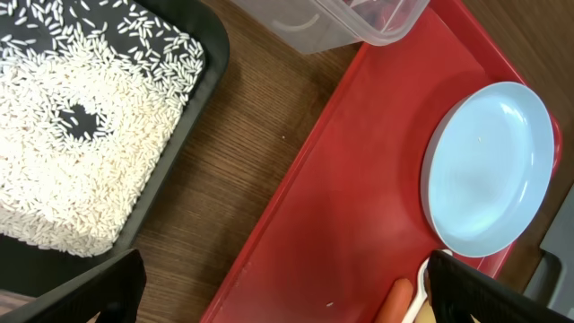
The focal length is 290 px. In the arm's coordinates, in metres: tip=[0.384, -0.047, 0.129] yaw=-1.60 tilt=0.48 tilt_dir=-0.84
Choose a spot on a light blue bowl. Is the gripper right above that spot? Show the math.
Light blue bowl: at (489, 157)
Where the gripper would land: (222, 182)
Gap right in the image ~ 0.290 m
Gap up in the image ~ 0.011 m
Image right, in the arm's axes = (cos(yaw), sin(yaw)) = (cos(-1.60), sin(-1.60)) = (-0.029, -1.000)
Image up, in the arm's axes = (-sin(yaw), cos(yaw)) = (1.000, -0.029)
Move = gap right * image right + gap up * image up = 0.290 * (-0.029, -1.000) + 0.011 * (1.000, -0.029) = (0.003, -0.290) m
Goal = tip + move = (0.384, -0.047) + (0.003, -0.290) = (0.387, -0.337) m
Length of the move = sqrt(0.003**2 + (-0.290)**2) = 0.290 m
Lined up (within 0.02 m)? 0.290 >= 0.02, so no
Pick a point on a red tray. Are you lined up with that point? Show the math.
Red tray: at (343, 238)
Where the gripper would land: (222, 182)
Gap right in the image ~ 0.110 m
Gap up in the image ~ -0.059 m
Image right, in the arm's axes = (cos(yaw), sin(yaw)) = (cos(-1.60), sin(-1.60)) = (-0.029, -1.000)
Image up, in the arm's axes = (-sin(yaw), cos(yaw)) = (1.000, -0.029)
Move = gap right * image right + gap up * image up = 0.110 * (-0.029, -1.000) + (-0.059) * (1.000, -0.029) = (-0.062, -0.108) m
Goal = tip + move = (0.384, -0.047) + (-0.062, -0.108) = (0.322, -0.155) m
Length of the move = sqrt((-0.062)**2 + (-0.108)**2) = 0.125 m
Lined up (within 0.02 m)? 0.125 >= 0.02, so no
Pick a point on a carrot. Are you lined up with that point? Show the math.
Carrot: at (397, 301)
Where the gripper would land: (222, 182)
Gap right in the image ~ 0.166 m
Gap up in the image ~ -0.127 m
Image right, in the arm's axes = (cos(yaw), sin(yaw)) = (cos(-1.60), sin(-1.60)) = (-0.029, -1.000)
Image up, in the arm's axes = (-sin(yaw), cos(yaw)) = (1.000, -0.029)
Move = gap right * image right + gap up * image up = 0.166 * (-0.029, -1.000) + (-0.127) * (1.000, -0.029) = (-0.132, -0.162) m
Goal = tip + move = (0.384, -0.047) + (-0.132, -0.162) = (0.252, -0.209) m
Length of the move = sqrt((-0.132)**2 + (-0.162)**2) = 0.209 m
Lined up (within 0.02 m)? 0.209 >= 0.02, so no
